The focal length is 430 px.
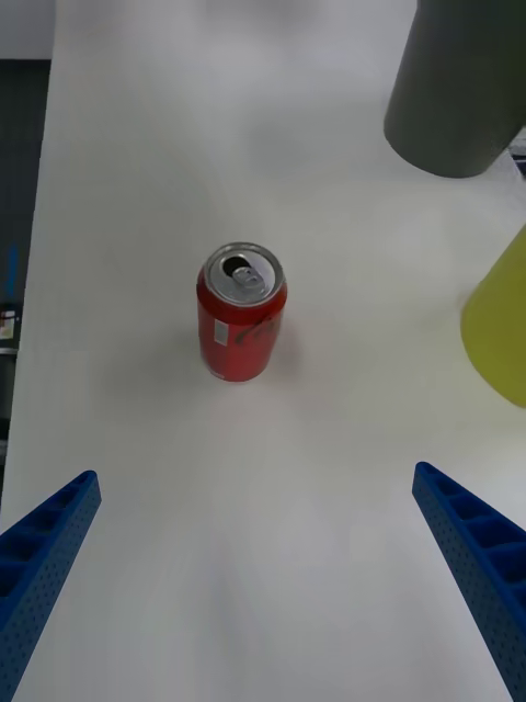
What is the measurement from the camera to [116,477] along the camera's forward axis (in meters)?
0.34

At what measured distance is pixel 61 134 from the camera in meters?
0.50

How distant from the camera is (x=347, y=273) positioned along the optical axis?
1.547ft

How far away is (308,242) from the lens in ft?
1.58

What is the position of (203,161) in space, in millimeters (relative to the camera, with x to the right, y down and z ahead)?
(-66, -230, 513)

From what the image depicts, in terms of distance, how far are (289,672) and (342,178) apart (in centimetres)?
51.3

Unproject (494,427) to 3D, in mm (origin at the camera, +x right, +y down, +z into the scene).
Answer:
(227, 70, 411)

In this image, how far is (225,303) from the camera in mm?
291

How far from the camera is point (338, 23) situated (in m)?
0.70

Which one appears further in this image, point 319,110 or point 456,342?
point 319,110

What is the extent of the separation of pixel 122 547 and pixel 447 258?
0.45 m

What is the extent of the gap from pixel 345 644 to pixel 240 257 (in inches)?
11.63

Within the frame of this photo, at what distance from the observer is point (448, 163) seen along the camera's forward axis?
54.7 centimetres

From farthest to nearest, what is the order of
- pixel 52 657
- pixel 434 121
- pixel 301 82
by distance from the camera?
pixel 301 82
pixel 434 121
pixel 52 657

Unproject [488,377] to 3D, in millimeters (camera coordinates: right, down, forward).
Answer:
(230, 24, 428)

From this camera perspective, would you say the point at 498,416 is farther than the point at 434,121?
No

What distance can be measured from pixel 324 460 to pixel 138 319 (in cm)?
21.4

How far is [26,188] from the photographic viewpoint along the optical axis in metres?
1.49

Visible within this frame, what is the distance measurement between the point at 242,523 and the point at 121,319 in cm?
21.3

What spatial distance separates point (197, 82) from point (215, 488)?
0.53 meters

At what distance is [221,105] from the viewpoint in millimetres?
564

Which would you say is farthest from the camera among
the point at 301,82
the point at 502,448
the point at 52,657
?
the point at 301,82
